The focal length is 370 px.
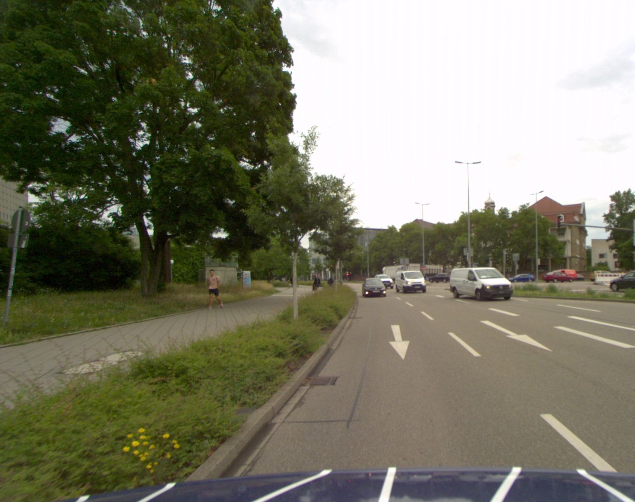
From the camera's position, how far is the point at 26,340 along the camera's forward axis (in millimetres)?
10021

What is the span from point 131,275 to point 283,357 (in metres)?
26.6

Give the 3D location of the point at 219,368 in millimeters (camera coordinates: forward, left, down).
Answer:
(5263, 1255, 1599)

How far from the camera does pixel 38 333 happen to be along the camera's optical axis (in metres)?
10.7

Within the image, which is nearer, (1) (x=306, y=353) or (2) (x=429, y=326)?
(1) (x=306, y=353)

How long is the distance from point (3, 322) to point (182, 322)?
4255mm

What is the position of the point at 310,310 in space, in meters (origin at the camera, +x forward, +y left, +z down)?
(12.41, 0.10, 1.97)

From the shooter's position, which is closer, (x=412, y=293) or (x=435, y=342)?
(x=435, y=342)

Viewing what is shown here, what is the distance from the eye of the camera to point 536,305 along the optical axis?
15.5 meters

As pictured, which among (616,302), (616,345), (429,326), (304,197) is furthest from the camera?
(616,302)

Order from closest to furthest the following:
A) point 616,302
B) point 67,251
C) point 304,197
point 304,197, point 616,302, point 67,251

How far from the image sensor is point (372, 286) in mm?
27759

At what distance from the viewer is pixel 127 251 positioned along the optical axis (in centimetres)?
3042

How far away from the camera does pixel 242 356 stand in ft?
19.1

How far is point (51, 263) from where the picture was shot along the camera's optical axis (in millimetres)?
27151

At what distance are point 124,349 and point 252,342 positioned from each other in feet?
12.4

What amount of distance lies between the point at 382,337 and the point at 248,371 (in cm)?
550

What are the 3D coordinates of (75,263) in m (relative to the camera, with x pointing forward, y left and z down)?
(27.66, 15.00, 0.98)

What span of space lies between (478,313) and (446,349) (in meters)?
7.24

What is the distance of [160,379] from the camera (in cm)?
485

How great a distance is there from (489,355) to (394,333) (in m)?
4.03

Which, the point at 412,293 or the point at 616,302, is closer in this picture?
the point at 616,302

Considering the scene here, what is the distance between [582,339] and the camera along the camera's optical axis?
7472mm
